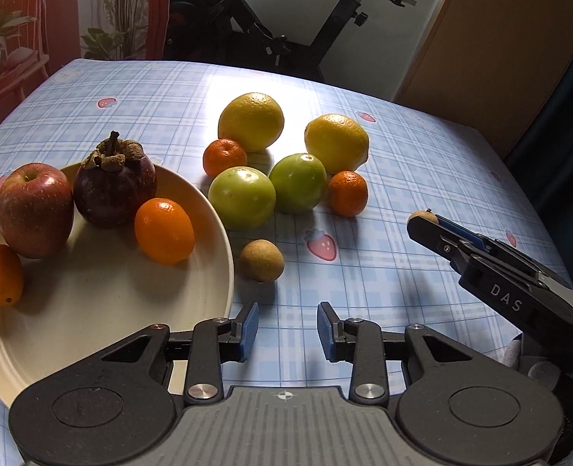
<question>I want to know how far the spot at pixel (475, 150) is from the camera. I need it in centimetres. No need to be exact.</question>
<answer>About 44 centimetres</answer>
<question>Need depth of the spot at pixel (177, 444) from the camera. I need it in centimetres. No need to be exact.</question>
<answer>About 4 centimetres</answer>
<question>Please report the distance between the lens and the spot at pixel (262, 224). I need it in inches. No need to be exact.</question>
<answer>About 8 inches</answer>
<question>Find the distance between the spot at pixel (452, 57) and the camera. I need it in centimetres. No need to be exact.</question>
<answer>About 44 centimetres</answer>
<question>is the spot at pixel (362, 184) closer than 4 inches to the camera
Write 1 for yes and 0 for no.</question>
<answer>0</answer>
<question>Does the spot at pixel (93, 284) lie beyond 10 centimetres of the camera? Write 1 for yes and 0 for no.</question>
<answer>1</answer>
